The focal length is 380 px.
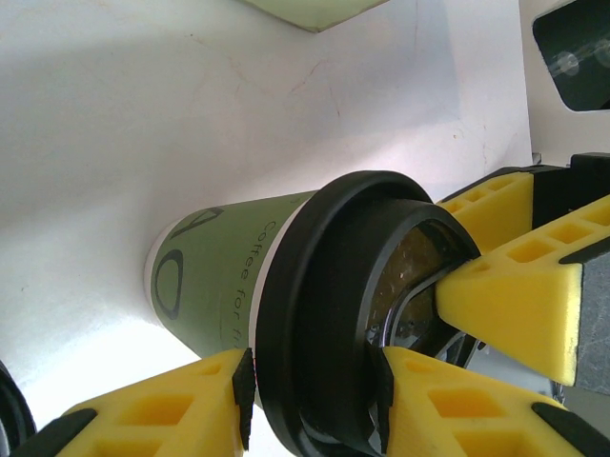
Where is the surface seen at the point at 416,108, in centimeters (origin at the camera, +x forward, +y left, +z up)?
(33.1, -9.8, 10.6)

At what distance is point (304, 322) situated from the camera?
0.292 ft

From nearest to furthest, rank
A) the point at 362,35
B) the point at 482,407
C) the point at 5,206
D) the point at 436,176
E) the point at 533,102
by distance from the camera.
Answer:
the point at 482,407 < the point at 5,206 < the point at 362,35 < the point at 436,176 < the point at 533,102

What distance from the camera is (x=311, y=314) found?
8.8 centimetres

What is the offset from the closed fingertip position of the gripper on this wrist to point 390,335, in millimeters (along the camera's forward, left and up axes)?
(7, -21, 6)

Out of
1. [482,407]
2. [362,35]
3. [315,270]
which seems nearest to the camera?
[482,407]

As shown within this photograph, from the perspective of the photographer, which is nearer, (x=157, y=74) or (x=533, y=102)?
(x=157, y=74)

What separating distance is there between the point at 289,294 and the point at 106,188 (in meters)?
0.110

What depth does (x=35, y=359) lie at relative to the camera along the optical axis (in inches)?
5.53

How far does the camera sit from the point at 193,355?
18.7 centimetres

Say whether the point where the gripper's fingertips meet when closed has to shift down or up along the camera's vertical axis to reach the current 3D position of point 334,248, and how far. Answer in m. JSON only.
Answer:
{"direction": "up", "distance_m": 0.030}

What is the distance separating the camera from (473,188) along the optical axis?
0.173 metres

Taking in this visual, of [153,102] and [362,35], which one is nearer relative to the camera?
[153,102]

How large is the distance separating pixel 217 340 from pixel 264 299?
0.033 metres

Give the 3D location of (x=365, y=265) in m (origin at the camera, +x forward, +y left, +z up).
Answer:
(0.086, -0.014, -0.009)

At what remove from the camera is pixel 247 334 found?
101 millimetres

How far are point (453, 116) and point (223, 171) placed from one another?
28.5 centimetres

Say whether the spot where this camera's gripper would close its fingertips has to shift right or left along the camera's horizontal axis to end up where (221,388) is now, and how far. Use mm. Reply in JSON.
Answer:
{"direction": "left", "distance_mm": 17}

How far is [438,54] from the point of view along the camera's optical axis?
35.7 centimetres

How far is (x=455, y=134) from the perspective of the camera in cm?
39.0

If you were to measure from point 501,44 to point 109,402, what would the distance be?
568 millimetres

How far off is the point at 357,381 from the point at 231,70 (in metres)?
0.170

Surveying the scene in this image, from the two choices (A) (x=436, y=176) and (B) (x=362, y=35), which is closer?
(B) (x=362, y=35)

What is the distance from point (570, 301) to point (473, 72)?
0.395m

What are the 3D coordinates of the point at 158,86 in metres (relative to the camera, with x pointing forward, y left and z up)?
(0.169, 0.067, 0.064)

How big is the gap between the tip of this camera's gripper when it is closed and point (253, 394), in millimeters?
16

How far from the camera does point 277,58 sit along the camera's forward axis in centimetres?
21.7
